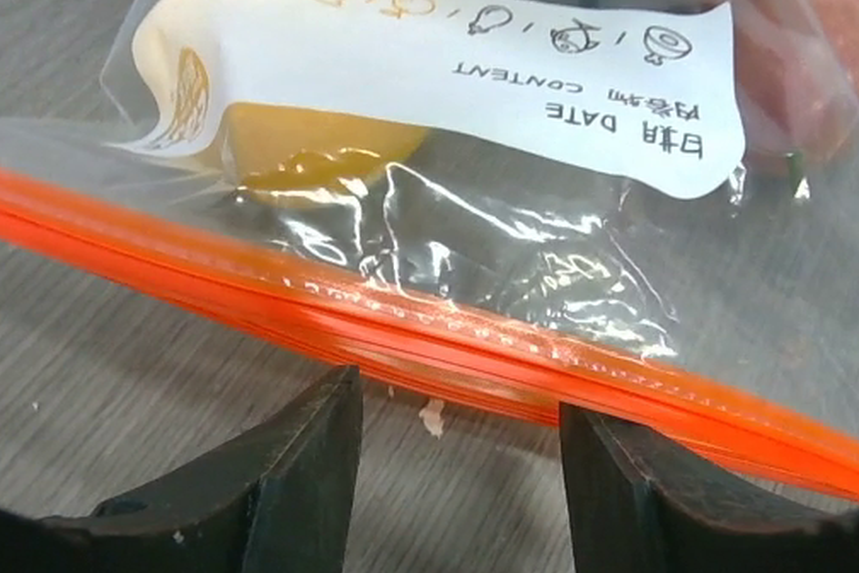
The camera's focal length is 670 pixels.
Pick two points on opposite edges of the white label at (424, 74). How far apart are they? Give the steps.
Real span ≈ 13.3 cm
Endpoints: (134, 51), (735, 100)
Apparent span = √((735 - 134)² + (100 - 51)²) = 603 px
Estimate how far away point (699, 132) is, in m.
0.121
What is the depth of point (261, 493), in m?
0.079
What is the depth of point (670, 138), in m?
0.118
